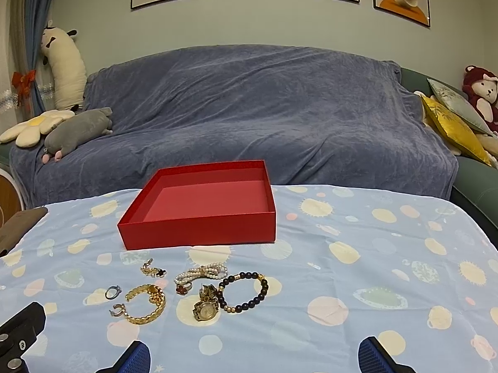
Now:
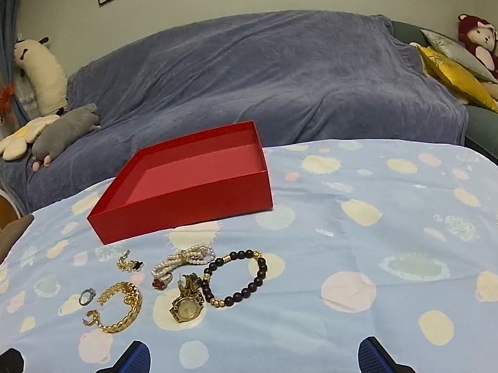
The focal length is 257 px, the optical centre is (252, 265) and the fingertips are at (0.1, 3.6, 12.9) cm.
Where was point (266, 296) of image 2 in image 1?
[266, 308]
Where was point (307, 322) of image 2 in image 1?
[296, 329]
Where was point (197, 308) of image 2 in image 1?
[213, 311]
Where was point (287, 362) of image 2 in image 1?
[280, 355]
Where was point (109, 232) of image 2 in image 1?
[135, 241]
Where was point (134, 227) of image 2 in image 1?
[158, 240]
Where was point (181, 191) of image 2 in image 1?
[203, 218]
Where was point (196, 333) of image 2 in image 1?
[212, 329]
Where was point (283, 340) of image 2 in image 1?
[279, 340]
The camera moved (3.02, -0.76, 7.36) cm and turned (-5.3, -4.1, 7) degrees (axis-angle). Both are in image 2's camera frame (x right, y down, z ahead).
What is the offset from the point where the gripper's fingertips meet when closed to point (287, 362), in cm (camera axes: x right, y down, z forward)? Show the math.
In image 1: (280, 355)
Lens distortion: small
Corrected for the turn = (280, 355) rotated by (5.3, 4.1, -7) degrees = (307, 325)
Shift in y = 325 - 362 = -37 px
Pixels from centre = 325 - 265 = 60 px
Depth = (focal length * move down - pixels from centre * move ahead) / shift = (257 * (-0.76) - 60 * 7.36) / (-37) = (-195.32 - 441.6) / (-37) = -636.92 / (-37) = 17.2 cm
Right of the camera ≈ 2.5 cm
Down from the camera ≈ 6.9 cm
Offset = (right, down, depth) - fingertips = (2.5, 6.9, 17.2) - (0.1, 3.6, 12.9) = (2.4, 3.3, 4.3) cm
Between the fingers? no
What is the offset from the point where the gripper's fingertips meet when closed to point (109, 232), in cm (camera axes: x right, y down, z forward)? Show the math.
In image 1: (135, 241)
Lens distortion: too large to triangulate
Depth by eye ≈ 30.0 cm
Right of the camera ≈ -18.9 cm
Down from the camera ≈ -4.4 cm
Offset = (right, down, depth) - fingertips = (-18.9, -4.4, 30.0) - (0.1, 3.6, 12.9) = (-19.0, -8.0, 17.1) cm
Between the fingers? no
